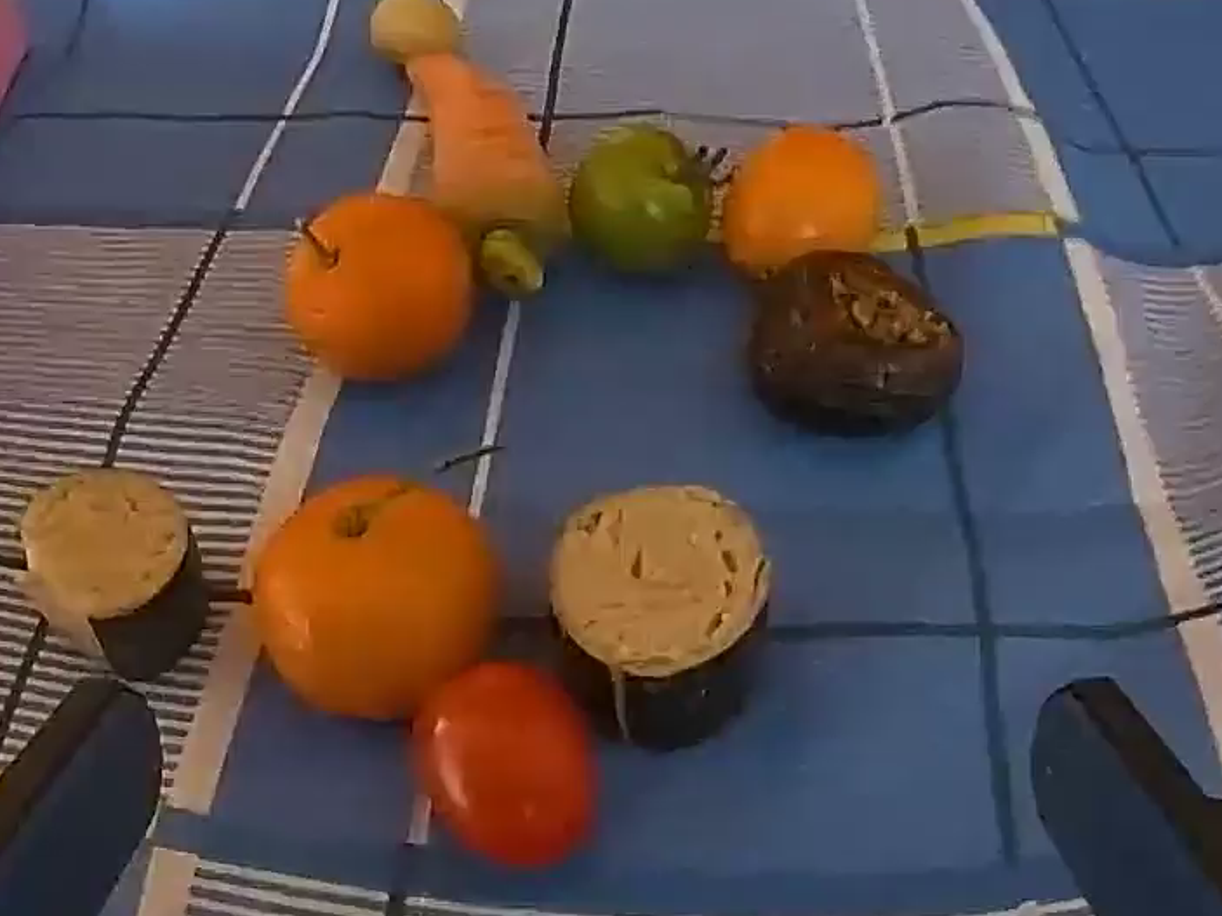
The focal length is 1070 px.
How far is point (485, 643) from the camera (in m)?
0.16
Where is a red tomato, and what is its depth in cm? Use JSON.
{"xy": [508, 765], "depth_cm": 14.1}
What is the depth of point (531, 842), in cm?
14.1
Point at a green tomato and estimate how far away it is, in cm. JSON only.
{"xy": [642, 200], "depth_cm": 22.6}
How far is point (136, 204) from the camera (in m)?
0.27
